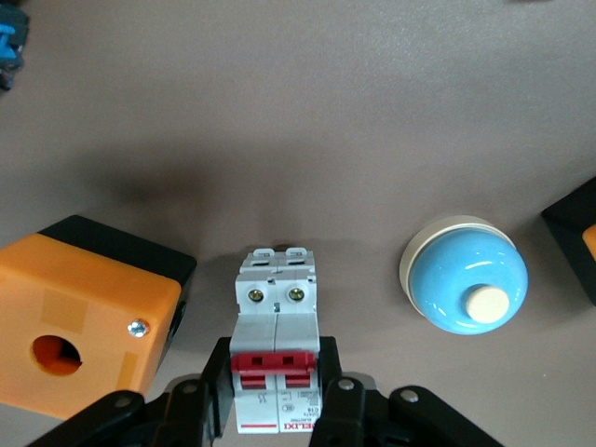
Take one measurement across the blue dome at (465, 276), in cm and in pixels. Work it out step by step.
True span ≈ 6.3 cm
Endpoints: (419, 231), (509, 320)
Span in pixels = √((509 - 419)² + (320 - 231)²) = 127 px
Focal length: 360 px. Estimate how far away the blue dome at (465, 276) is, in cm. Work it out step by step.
Distance from the camera = focal length · true span / span in pixels = 360 · 6.3 / 127 = 17.9 cm
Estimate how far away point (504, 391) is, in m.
0.243
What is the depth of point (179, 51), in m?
0.176
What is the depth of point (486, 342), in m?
0.229
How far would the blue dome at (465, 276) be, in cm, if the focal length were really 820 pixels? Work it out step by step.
Distance from the camera = focal length · true span / span in pixels = 820 · 6.3 / 127 = 40.7 cm
